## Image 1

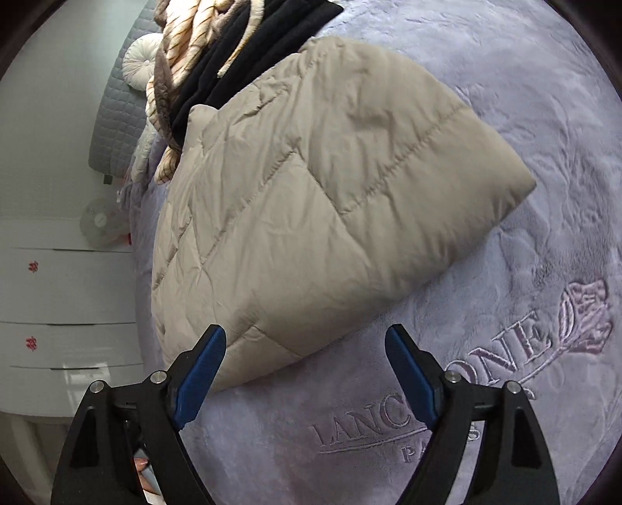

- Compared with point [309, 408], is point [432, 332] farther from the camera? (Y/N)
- N
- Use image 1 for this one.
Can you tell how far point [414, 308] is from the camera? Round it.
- approx. 0.14 m
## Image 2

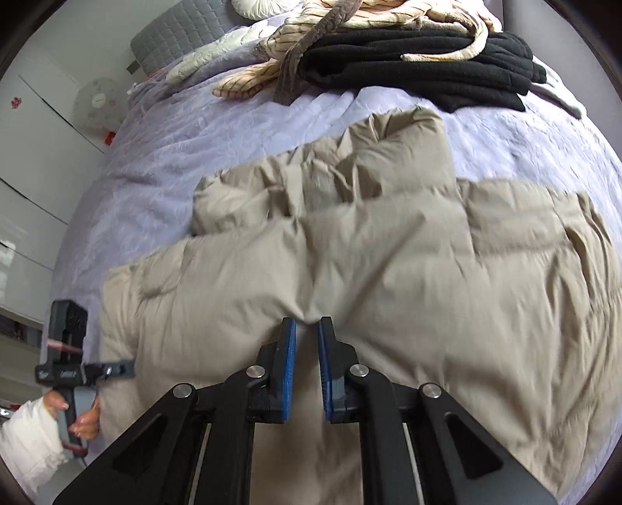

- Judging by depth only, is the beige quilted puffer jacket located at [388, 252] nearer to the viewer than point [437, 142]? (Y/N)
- Y
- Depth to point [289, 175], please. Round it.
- approx. 0.20 m
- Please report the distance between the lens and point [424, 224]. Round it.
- approx. 0.12 m
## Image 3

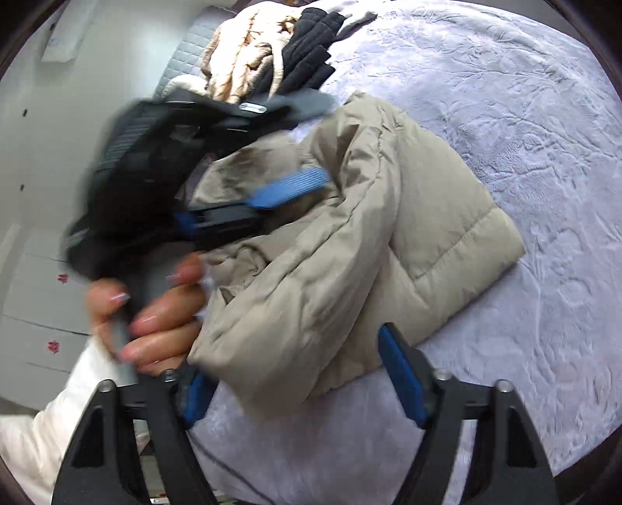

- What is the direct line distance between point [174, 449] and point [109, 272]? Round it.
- approx. 0.08 m
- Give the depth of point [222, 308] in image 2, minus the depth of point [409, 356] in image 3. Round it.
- 0.05 m
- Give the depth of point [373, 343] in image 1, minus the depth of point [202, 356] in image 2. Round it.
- 0.03 m
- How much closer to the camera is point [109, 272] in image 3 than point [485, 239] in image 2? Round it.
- 0.04 m
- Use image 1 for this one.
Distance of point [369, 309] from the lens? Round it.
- approx. 0.13 m
